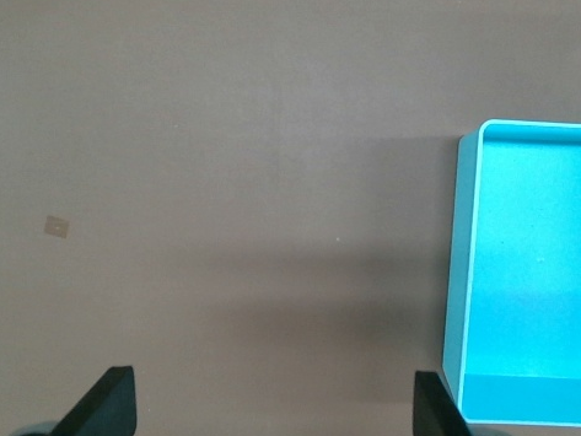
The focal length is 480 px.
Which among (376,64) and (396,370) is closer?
(376,64)

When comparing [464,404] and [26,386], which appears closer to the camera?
[464,404]

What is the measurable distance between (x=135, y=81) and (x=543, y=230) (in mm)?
532

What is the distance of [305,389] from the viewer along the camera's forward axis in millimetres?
613

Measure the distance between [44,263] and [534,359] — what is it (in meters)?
0.633

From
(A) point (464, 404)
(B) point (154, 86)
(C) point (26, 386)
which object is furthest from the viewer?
(C) point (26, 386)

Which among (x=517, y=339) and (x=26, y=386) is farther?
(x=26, y=386)

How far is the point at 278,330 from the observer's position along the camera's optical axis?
0.606 meters

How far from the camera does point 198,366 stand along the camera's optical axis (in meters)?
0.617

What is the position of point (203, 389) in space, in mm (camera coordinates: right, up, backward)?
(-112, -222, -621)

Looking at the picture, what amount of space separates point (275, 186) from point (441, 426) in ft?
1.582

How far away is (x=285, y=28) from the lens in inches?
22.22

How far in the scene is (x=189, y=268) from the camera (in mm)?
603

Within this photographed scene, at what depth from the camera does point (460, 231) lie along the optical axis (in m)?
0.532

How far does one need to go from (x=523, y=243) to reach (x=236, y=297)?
36.4 cm

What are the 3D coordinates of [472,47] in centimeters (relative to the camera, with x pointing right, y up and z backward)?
(21.8, 20.4, -55.4)

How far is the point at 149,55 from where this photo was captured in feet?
1.893

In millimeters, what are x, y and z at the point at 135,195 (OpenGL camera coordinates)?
(-191, 28, -597)

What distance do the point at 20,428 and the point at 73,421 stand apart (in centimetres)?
64.2

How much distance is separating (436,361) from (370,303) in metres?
0.114

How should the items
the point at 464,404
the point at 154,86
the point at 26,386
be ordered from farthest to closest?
the point at 26,386 → the point at 154,86 → the point at 464,404

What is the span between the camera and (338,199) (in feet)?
1.914

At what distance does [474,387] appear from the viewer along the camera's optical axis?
0.568 metres
